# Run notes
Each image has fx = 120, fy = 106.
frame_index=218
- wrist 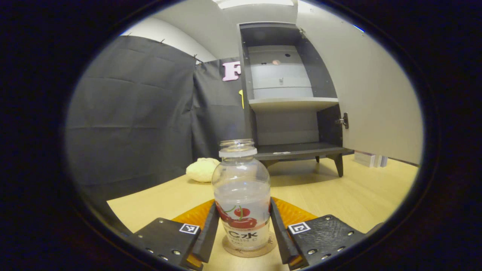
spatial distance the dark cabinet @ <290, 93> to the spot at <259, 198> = 0.73 meters
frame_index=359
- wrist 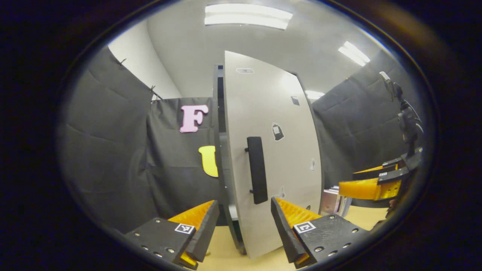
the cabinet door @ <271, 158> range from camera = 0.28 meters
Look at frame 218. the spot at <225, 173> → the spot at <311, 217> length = 0.10 meters
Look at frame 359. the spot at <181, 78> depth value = 2.13 meters
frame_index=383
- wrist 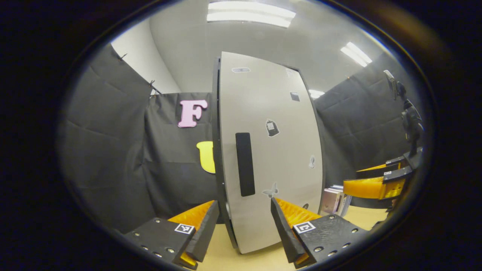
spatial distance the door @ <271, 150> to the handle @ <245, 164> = 0.08 meters
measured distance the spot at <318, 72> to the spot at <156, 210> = 3.65 meters
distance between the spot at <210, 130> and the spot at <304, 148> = 0.87 meters
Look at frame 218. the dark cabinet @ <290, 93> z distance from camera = 0.66 meters
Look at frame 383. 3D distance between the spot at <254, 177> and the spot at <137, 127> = 1.12 meters
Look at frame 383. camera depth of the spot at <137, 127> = 0.78 meters
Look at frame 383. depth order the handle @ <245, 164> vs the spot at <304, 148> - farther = the spot at <304, 148>
